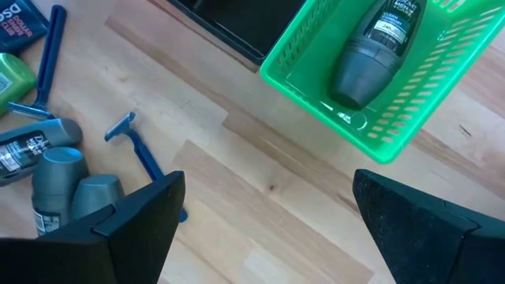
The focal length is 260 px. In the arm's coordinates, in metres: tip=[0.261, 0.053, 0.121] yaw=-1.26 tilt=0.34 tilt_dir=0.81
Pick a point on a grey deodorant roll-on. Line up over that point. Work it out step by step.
Grey deodorant roll-on: at (60, 170)
Where the gripper would land: (286, 152)
Error right in the image ≈ -0.196 m
Error up in the image ≈ -0.016 m
Image right, in the arm's axes = (cos(yaw), sin(yaw)) = (cos(-1.26), sin(-1.26)) = (0.306, -0.952)
Image up, in the arm's axes = (-sin(yaw), cos(yaw)) = (0.952, 0.306)
Move = error right × image right + error up × image up = -0.196 × (0.306, -0.952) + (-0.016) × (0.952, 0.306) = (-0.075, 0.182) m
New position = tip + move = (0.261, 0.053) + (-0.075, 0.182) = (0.186, 0.235) m
Distance to move = √((-0.075)² + 0.182²) = 0.197 m
Lined up to begin with (within 0.02 m)? 0.197 ≥ 0.02, so no
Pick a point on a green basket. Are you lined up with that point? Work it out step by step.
Green basket: at (461, 24)
Where the gripper would land: (286, 152)
Error right in the image ≈ 0.136 m
Error up in the image ≈ 0.104 m
Image right, in the arm's axes = (cos(yaw), sin(yaw)) = (cos(-1.26), sin(-1.26)) = (0.306, -0.952)
Image up, in the arm's axes = (-sin(yaw), cos(yaw)) = (0.952, 0.306)
Move = error right × image right + error up × image up = 0.136 × (0.306, -0.952) + 0.104 × (0.952, 0.306) = (0.141, -0.098) m
New position = tip + move = (0.261, 0.053) + (0.141, -0.098) = (0.402, -0.045) m
Distance to move = √(0.141² + (-0.098)²) = 0.172 m
Lined up (within 0.02 m)? 0.172 ≥ 0.02, so no
